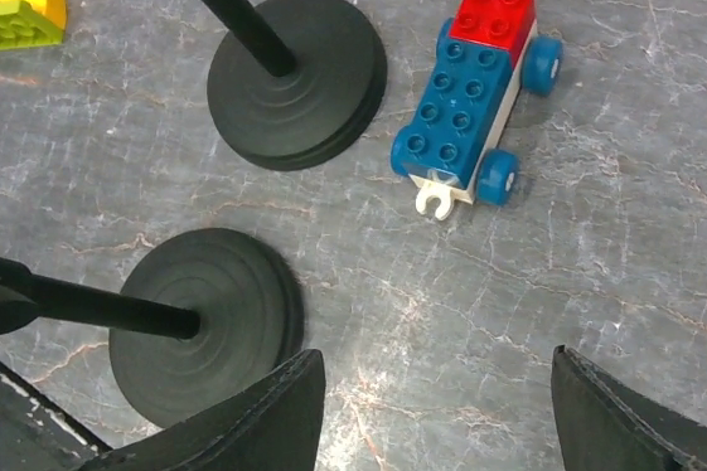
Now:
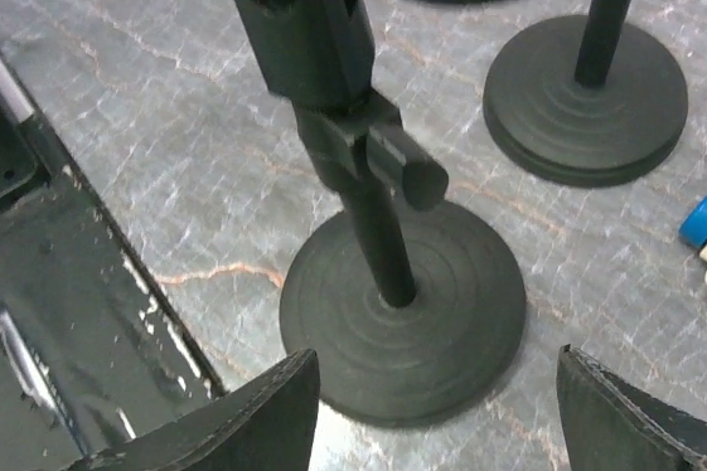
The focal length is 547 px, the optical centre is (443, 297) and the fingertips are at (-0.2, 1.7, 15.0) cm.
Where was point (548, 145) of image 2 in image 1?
[270, 143]
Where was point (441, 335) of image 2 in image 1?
[227, 345]
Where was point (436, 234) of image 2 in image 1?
[198, 265]
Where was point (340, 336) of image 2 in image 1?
[157, 378]
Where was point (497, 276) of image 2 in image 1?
[254, 277]
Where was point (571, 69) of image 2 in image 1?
[262, 67]
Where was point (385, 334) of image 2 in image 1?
[187, 363]
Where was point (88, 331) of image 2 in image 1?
out of view
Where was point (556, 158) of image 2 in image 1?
[279, 151]
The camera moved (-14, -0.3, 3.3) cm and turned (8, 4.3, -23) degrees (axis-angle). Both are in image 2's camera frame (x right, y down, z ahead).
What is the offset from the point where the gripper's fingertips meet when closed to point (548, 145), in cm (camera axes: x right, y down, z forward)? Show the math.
Match in image 1: (270, 143)
Lens distortion: small
Corrected for the turn = (270, 143) rotated by (-8, -4.3, 23) degrees = (291, 157)
Disparity in x = 291 − 548 = -257 px
Pixels from centre = 291 − 443 = -152 px
Depth = (focal length × move right − pixels from centre × move ahead) / disparity = (547 × (-14) − (-152) × 3.3) / (-257) = (-7658 − (-501.6)) / (-257) = -7156.4 / (-257) = 27.8 cm
Right of the camera = (x − centre x) × depth / focal length = (548 − 443) × 27.8 / 547 = 5.3 cm
Down from the camera = (y − centre y) × depth / focal length = (145 − 297) × 27.8 / 547 = -7.7 cm
Offset = (right, down, depth) − fingertips = (5.3, -7.7, 27.8) − (-0.2, 1.7, 15.0) = (5.5, -9.4, 12.8) cm
Between the fingers? no
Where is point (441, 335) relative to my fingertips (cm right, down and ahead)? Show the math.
Match in image 1: (227, 345)
Lens distortion: small
Corrected for the turn = (227, 345) rotated by (-8, -4.3, 23) degrees = (159, 323)
Disparity in x = 159 − 441 = -282 px
Pixels from centre = 159 − 443 = -284 px
Depth = (focal length × move right − pixels from centre × move ahead) / disparity = (547 × (-14) − (-284) × 3.3) / (-282) = (-7658 − (-937.2)) / (-282) = -6720.8 / (-282) = 23.8 cm
Right of the camera = (x − centre x) × depth / focal length = (441 − 443) × 23.8 / 547 = -0.1 cm
Down from the camera = (y − centre y) × depth / focal length = (335 − 297) × 23.8 / 547 = 1.7 cm
Offset = (right, down, depth) − fingertips = (-0.1, 1.7, 23.8) − (-0.2, 1.7, 15.0) = (0.1, 0.0, 8.8) cm
Between the fingers? no
